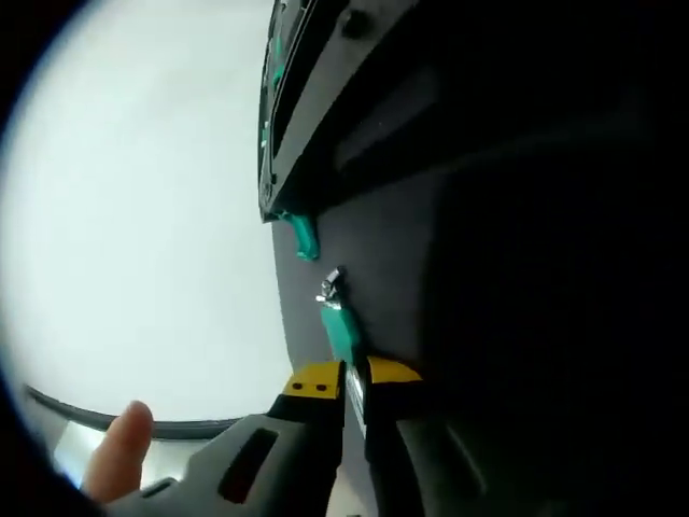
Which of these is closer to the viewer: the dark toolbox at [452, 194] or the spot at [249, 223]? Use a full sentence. Of the spot at [249, 223] and the dark toolbox at [452, 194], the one nearer the lens is the dark toolbox at [452, 194].
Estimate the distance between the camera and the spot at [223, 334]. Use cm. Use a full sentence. The distance from the camera to the spot at [223, 334] is 46.0 cm.
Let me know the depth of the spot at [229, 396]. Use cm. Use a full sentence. The spot at [229, 396] appears at a camera distance of 46.1 cm.
